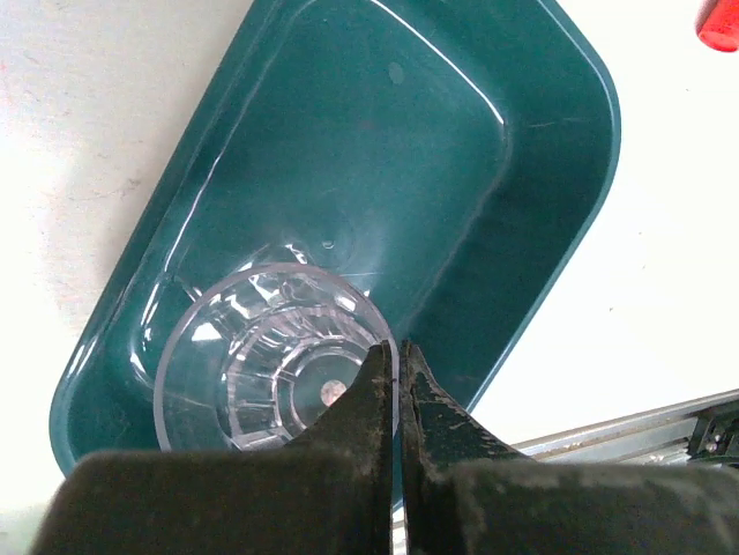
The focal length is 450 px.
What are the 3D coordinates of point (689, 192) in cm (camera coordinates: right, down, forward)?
(22.9, -6.2, 32.1)

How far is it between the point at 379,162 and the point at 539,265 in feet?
0.302

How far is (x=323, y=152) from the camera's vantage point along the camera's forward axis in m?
0.213

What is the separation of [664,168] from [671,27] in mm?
86

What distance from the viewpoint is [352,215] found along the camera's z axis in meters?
0.230

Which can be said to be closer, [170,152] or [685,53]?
[170,152]

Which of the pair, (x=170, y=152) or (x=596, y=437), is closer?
(x=170, y=152)

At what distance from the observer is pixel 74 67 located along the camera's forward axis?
17.0 cm

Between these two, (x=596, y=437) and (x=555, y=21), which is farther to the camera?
(x=596, y=437)

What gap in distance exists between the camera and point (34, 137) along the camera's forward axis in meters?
0.173

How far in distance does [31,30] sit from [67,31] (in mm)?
11

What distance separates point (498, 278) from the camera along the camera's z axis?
22.6 cm

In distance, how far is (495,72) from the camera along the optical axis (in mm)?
225

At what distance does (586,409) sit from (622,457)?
0.092 m

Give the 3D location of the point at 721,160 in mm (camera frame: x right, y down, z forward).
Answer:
(252, -86, 321)

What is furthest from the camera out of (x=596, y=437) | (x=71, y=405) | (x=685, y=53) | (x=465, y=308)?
(x=596, y=437)

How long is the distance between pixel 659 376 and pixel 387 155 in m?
0.323

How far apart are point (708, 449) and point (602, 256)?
1.006 ft

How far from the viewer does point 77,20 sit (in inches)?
6.53

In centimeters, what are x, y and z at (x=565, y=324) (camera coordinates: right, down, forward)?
(13.8, 3.2, 31.9)

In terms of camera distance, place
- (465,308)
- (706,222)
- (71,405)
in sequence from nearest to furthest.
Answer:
(71,405) < (465,308) < (706,222)

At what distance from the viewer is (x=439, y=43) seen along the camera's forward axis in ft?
0.706

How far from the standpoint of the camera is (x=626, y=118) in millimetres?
277
